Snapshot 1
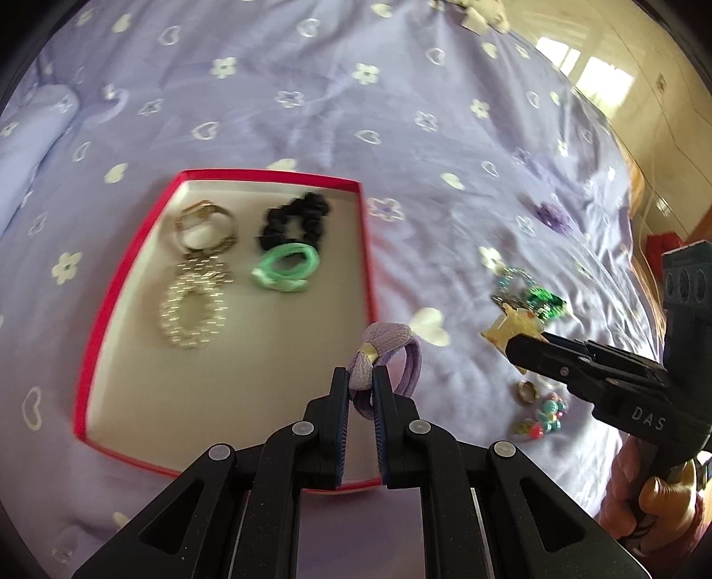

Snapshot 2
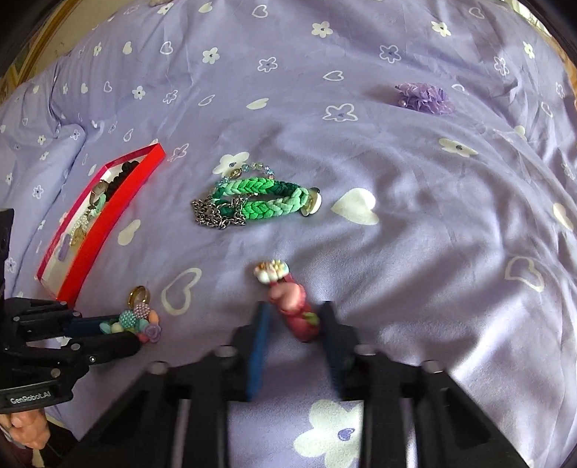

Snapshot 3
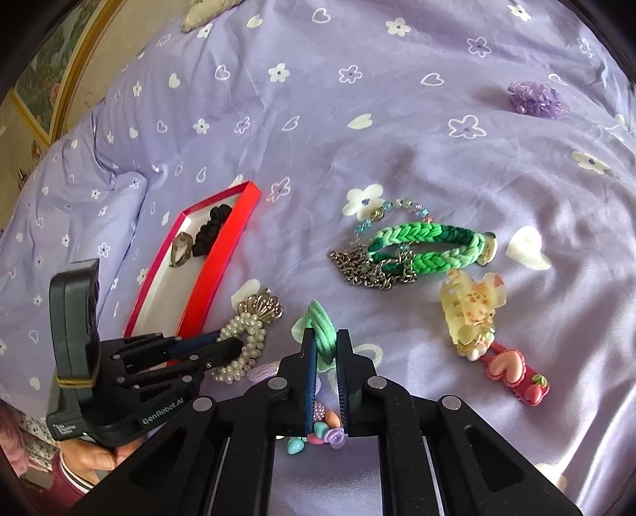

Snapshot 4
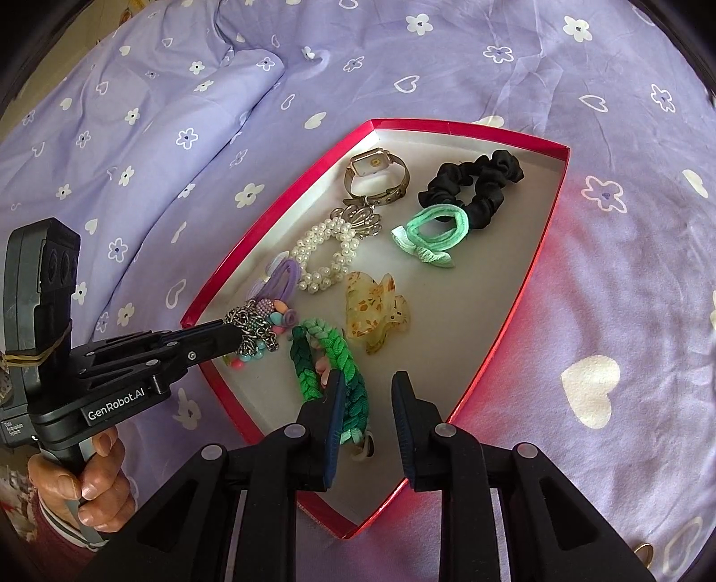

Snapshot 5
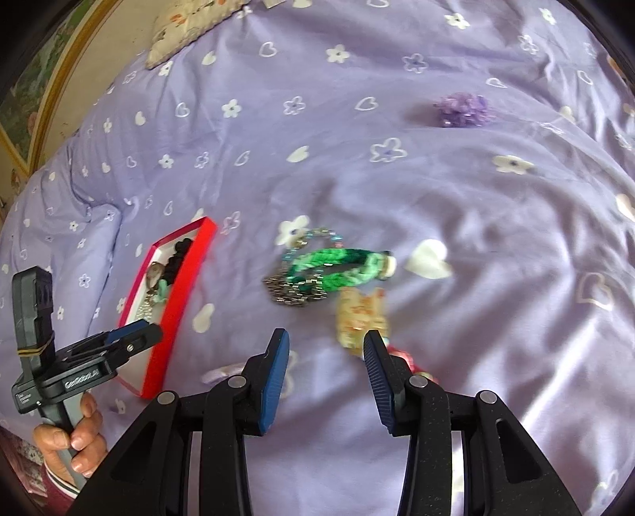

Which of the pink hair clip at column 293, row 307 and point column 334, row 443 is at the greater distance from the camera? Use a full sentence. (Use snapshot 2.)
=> For the pink hair clip at column 293, row 307 versus point column 334, row 443, the deeper object is the pink hair clip at column 293, row 307.
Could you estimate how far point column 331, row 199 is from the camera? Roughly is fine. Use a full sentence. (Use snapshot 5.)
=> The depth of point column 331, row 199 is 247 mm.
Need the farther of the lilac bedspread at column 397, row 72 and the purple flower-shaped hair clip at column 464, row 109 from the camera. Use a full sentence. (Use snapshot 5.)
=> Between the lilac bedspread at column 397, row 72 and the purple flower-shaped hair clip at column 464, row 109, the one lying at greater depth is the lilac bedspread.
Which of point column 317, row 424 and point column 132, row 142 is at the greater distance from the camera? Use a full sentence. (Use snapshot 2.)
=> Between point column 132, row 142 and point column 317, row 424, the one that lies farther from the camera is point column 132, row 142.
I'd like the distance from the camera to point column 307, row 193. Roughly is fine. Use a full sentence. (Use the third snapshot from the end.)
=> Point column 307, row 193 sits 266 mm from the camera.
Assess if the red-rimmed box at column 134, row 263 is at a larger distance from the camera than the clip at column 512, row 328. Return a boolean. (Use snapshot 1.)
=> True
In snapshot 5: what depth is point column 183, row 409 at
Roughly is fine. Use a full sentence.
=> Relative to the camera, point column 183, row 409 sits at a depth of 65 mm.
